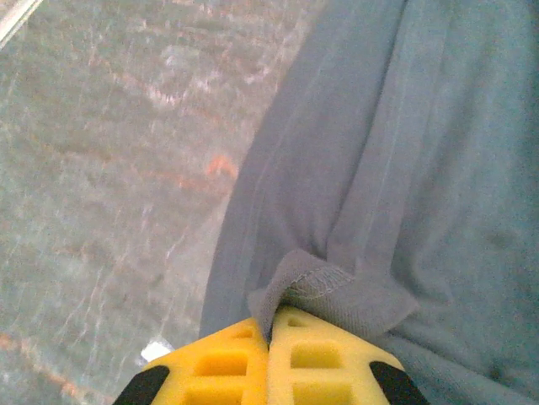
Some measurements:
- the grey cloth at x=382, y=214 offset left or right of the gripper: Right: 5.7 centimeters.
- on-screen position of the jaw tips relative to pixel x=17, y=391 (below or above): Above.
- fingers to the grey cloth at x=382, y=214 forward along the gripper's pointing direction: 8.0 centimeters.
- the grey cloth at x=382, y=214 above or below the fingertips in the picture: Above.
